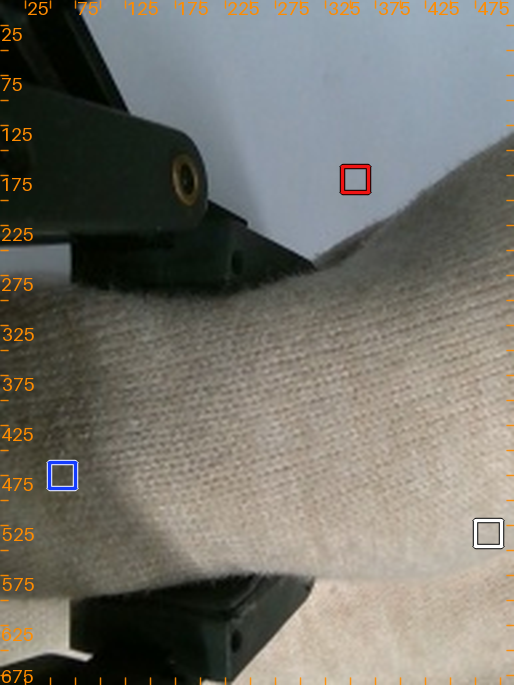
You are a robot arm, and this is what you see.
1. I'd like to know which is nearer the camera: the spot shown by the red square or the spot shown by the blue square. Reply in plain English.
The spot shown by the blue square is closest.
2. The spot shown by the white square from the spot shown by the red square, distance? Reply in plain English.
Roughly 24.4 cm in a straight line.
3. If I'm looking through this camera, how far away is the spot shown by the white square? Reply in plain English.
Estimated at 8.2 cm.
